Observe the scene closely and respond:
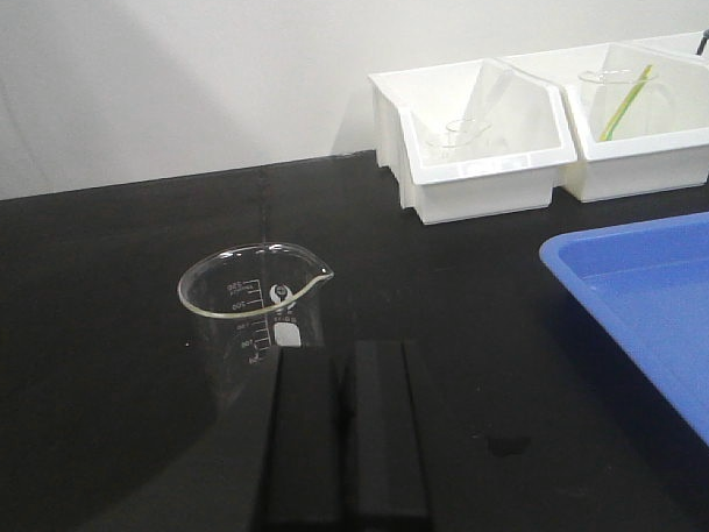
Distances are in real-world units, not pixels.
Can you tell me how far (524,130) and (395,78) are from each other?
186 mm

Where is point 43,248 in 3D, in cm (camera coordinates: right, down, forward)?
(-33.1, -1.9, 60.7)

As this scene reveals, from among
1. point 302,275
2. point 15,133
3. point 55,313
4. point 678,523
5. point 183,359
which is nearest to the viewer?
point 678,523

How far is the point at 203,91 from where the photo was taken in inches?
28.56

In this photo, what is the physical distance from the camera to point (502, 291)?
1.484 ft

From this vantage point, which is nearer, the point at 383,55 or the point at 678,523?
the point at 678,523

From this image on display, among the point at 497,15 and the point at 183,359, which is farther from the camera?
the point at 497,15

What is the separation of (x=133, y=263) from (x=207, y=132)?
263 mm

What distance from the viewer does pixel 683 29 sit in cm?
78.1

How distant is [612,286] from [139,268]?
41.4cm

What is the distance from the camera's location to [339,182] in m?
0.696

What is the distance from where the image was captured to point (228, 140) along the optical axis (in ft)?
2.493

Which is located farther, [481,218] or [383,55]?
[383,55]

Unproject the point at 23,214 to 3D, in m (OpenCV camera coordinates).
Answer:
(-0.408, -0.063, 0.701)

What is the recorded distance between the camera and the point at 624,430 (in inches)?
12.79

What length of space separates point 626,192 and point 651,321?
216mm

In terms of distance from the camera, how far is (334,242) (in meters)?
0.554

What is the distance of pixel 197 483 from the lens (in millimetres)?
73

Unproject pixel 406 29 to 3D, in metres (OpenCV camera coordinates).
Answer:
(0.067, -0.303, 0.726)

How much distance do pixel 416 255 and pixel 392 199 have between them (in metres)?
0.133

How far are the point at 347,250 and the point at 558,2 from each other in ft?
1.544

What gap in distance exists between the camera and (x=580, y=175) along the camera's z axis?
1.846ft

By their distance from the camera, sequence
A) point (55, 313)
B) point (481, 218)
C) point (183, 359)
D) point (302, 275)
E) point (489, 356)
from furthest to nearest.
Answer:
1. point (481, 218)
2. point (55, 313)
3. point (183, 359)
4. point (489, 356)
5. point (302, 275)
